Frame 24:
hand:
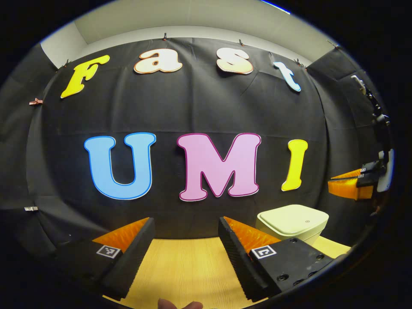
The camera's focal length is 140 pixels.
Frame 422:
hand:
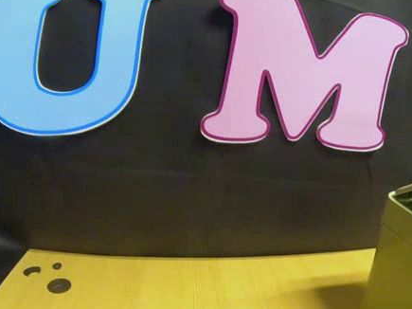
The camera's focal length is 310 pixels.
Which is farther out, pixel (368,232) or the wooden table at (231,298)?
pixel (368,232)
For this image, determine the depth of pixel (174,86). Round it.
47 centimeters
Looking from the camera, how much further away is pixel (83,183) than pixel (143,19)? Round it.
10 centimeters
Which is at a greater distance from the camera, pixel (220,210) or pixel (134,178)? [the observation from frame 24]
pixel (220,210)
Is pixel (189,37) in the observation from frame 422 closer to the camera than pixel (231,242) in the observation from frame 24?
nope
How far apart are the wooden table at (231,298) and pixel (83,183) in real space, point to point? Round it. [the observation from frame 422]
37 centimeters
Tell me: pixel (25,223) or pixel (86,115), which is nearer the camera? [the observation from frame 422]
pixel (86,115)
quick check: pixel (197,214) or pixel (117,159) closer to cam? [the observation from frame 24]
pixel (117,159)
